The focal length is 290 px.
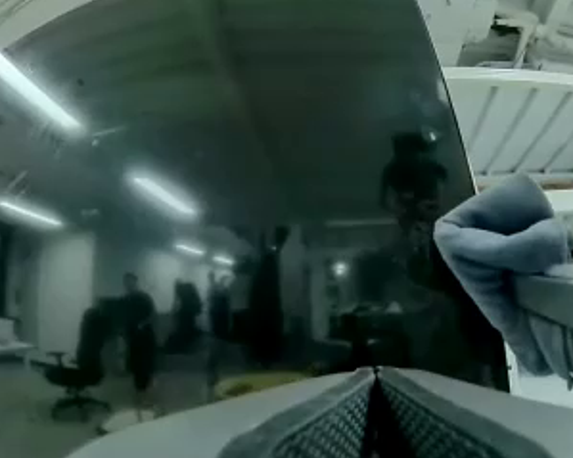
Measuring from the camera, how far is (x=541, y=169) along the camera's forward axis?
97.9 centimetres

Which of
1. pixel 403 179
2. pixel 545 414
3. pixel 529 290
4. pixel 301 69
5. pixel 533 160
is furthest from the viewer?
pixel 533 160

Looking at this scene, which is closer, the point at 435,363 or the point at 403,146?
the point at 435,363

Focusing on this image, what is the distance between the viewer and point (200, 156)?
0.241m

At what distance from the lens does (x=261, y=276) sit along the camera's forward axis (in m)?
0.202

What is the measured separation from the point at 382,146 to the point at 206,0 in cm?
31.0

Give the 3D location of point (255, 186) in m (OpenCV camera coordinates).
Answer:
(-0.024, -0.032, 0.222)

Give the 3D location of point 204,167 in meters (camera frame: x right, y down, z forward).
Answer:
(-0.067, -0.049, 0.237)

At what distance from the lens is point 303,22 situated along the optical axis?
0.896 feet

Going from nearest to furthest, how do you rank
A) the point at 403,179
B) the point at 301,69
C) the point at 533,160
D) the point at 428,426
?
the point at 428,426 → the point at 403,179 → the point at 301,69 → the point at 533,160

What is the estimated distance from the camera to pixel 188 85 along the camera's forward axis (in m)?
0.271

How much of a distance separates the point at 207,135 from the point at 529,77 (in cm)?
87.8

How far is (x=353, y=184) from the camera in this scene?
0.207 metres

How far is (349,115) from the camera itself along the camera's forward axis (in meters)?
0.225

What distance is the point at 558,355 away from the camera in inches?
4.16

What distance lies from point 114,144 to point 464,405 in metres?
0.324

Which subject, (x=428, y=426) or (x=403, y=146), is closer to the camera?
(x=428, y=426)

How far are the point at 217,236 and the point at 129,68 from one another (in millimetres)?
242

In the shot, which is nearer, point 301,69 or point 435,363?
point 435,363

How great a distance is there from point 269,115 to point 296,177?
64mm

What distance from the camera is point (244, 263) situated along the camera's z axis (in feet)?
0.680

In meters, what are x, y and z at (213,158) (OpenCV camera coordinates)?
(-0.060, -0.057, 0.238)

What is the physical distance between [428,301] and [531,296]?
0.068 meters
